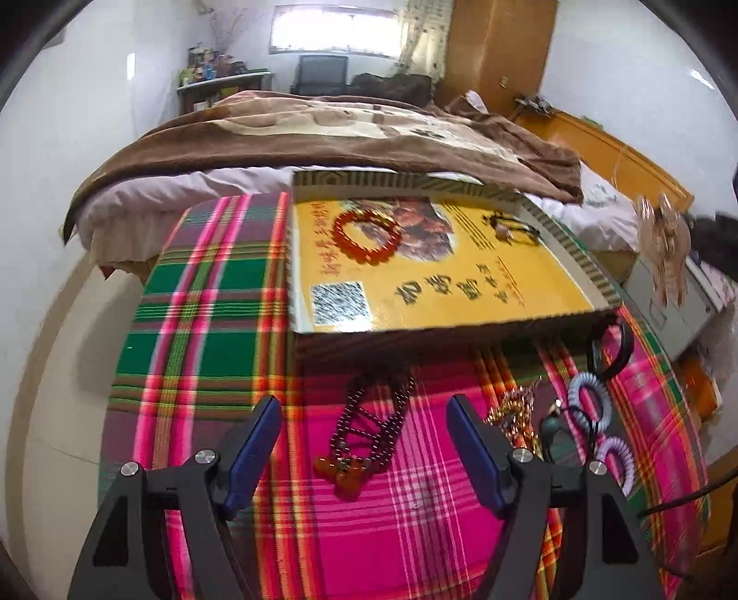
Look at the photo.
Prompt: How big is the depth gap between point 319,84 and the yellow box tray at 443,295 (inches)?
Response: Something like 60.7 inches.

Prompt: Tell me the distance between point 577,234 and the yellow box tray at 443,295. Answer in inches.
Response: approx 28.3 inches

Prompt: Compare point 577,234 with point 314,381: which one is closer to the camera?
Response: Point 314,381 sits closer.

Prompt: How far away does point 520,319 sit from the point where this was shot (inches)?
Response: 6.6 inches or so.

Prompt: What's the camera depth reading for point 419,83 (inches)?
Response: Roughly 67.4 inches.

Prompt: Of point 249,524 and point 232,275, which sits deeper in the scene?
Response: The more distant is point 232,275.

